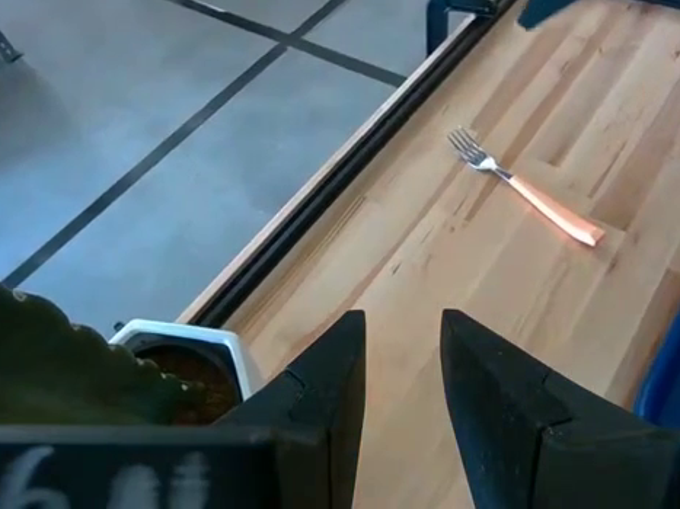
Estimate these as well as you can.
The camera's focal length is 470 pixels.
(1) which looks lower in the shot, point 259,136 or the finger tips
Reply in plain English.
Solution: In the shot, the finger tips appear lower than point 259,136.
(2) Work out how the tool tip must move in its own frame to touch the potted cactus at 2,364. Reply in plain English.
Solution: It's 137 mm left, 37 mm down and 42 mm forward.
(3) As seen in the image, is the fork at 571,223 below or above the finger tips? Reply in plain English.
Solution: The fork at 571,223 appears above the finger tips in the image.
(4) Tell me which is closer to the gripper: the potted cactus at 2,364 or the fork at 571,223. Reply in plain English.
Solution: It's the potted cactus.
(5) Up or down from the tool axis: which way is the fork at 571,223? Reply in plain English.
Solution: For pointing at the fork at 571,223, the required vertical shift in gripper coordinates is down.
